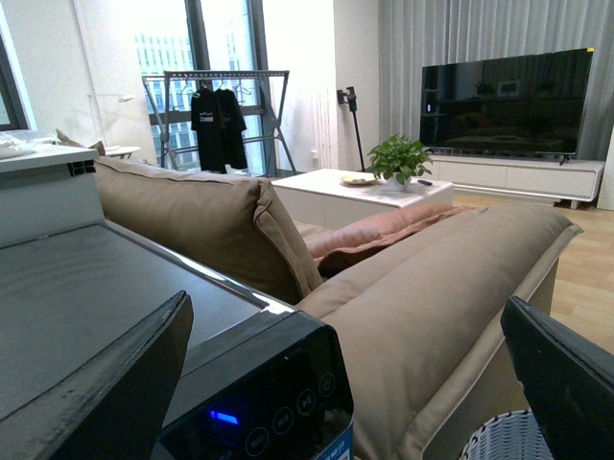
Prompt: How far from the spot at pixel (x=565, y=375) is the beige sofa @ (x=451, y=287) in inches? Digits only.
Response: 24.1

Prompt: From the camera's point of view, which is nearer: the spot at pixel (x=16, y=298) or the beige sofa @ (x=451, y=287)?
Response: spot at pixel (x=16, y=298)

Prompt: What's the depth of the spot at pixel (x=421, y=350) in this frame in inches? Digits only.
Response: 20.7

